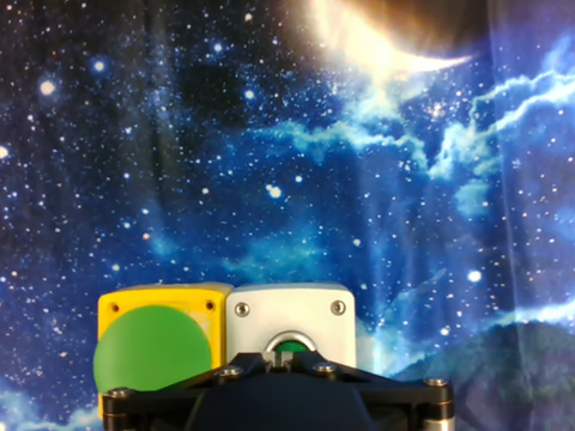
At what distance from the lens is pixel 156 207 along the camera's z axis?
0.365m

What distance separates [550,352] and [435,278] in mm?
89

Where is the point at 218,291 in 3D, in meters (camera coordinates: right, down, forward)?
(-0.039, 0.044, 0.309)

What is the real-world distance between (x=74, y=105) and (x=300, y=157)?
15.7cm

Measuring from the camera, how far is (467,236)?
1.189ft

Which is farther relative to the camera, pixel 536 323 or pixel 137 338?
pixel 536 323

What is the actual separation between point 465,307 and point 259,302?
0.495 ft

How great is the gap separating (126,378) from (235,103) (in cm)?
19.1

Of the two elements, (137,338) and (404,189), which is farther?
(404,189)

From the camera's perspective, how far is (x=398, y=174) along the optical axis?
0.365 m

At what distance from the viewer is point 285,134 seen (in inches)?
14.45

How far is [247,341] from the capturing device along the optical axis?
0.951 feet

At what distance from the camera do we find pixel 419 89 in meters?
0.368

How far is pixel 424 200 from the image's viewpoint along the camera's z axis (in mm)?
364

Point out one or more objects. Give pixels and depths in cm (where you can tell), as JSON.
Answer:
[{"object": "small green button", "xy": [289, 348]}, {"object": "white box", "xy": [289, 319], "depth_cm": 29.0}]

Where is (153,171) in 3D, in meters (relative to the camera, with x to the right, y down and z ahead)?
(-0.091, -0.030, 0.366)

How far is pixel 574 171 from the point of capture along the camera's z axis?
14.33 inches
